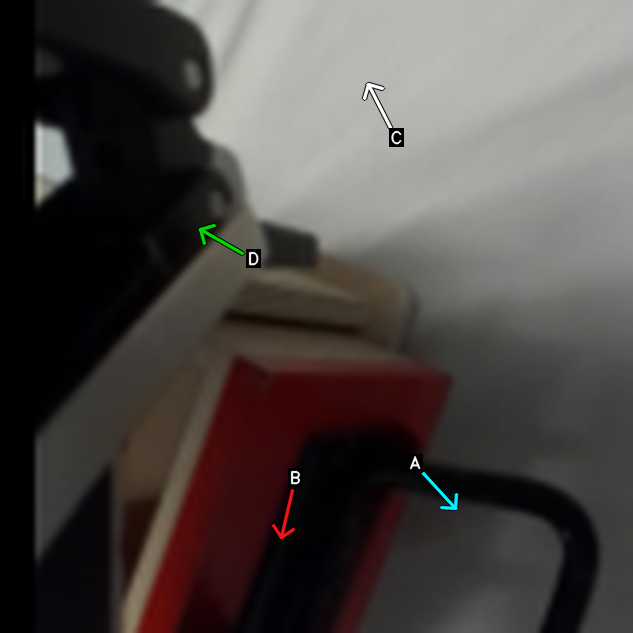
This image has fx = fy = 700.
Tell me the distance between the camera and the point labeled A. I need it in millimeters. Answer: 216 mm
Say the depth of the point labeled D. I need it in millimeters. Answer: 104 mm
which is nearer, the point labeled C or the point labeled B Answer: the point labeled B
